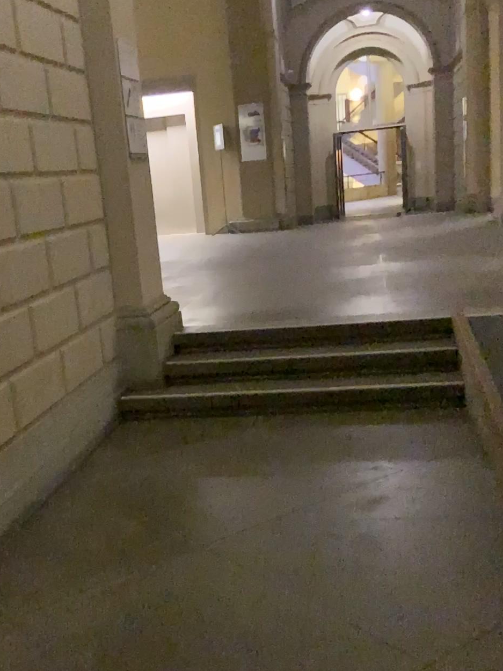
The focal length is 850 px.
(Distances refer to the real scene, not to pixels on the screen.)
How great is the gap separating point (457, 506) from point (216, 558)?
3.43ft

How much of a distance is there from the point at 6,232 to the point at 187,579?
1.73 metres

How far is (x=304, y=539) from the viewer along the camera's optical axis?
3.31 metres

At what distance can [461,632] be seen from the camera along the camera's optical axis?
8.41ft

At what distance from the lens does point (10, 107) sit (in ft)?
12.8

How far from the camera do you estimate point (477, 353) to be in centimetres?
461

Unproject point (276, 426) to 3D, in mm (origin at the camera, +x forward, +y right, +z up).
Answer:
(4796, 140, -511)

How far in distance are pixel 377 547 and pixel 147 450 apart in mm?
1705

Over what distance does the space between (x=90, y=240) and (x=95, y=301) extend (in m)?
0.35

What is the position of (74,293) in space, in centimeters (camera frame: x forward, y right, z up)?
(462, -96, 23)

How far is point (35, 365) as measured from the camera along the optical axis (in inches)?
157

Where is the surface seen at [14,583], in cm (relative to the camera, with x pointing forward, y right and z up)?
(309, -88, -92)

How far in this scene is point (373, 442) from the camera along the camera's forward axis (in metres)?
4.41

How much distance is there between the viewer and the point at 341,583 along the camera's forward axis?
9.59 feet

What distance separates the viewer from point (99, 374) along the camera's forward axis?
492 cm

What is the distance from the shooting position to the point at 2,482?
11.6 ft
